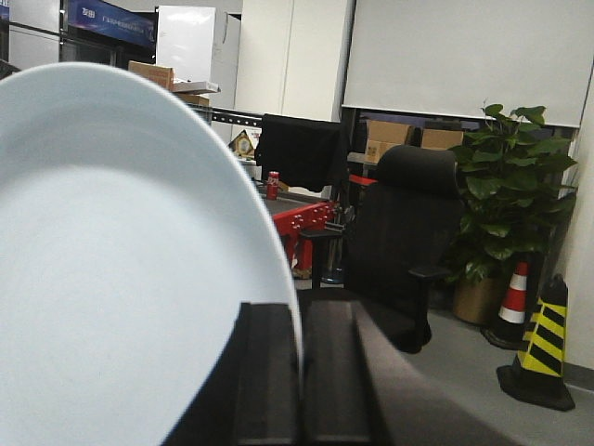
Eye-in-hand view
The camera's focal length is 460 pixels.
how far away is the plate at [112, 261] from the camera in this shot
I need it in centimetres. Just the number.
17

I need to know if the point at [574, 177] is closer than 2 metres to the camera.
Nope

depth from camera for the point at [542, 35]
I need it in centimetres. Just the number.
273

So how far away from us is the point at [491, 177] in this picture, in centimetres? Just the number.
260

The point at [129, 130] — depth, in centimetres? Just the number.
17

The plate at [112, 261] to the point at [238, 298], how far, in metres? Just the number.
0.05

